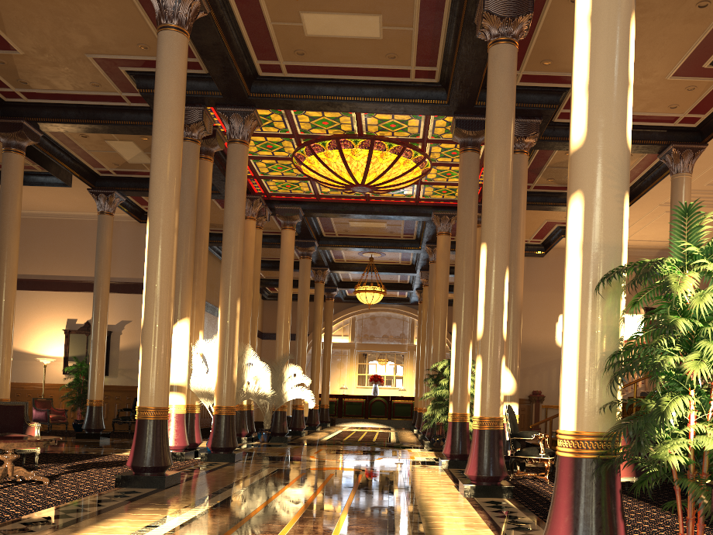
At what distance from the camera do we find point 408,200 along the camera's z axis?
1734 centimetres

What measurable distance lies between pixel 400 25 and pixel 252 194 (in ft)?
25.0

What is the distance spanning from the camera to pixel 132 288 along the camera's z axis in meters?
20.3

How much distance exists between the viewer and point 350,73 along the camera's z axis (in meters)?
11.3

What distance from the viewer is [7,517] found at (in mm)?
5573

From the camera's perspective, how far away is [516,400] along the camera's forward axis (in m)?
10.9

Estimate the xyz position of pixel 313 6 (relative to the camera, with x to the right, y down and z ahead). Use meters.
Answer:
(-0.58, -3.35, 9.60)

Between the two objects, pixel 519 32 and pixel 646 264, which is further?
pixel 519 32

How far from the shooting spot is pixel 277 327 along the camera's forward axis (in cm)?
1707

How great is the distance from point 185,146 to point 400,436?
12.1m

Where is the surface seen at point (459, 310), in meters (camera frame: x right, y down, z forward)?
(1.73, 0.71, 11.26)

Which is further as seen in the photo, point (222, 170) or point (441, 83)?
point (222, 170)

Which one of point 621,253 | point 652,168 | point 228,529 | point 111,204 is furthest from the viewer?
point 111,204

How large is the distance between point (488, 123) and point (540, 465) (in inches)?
253

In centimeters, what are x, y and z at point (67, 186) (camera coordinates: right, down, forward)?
(-677, -181, 1693)

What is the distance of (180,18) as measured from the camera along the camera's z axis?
28.6ft

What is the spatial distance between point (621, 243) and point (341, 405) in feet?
87.3

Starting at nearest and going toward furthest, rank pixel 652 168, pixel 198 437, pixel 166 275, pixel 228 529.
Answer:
pixel 228 529
pixel 166 275
pixel 198 437
pixel 652 168

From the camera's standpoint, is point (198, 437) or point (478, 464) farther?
point (198, 437)

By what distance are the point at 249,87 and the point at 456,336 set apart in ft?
17.2

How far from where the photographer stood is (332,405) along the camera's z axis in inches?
1169

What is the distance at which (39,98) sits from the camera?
12914 mm

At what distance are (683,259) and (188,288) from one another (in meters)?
9.32
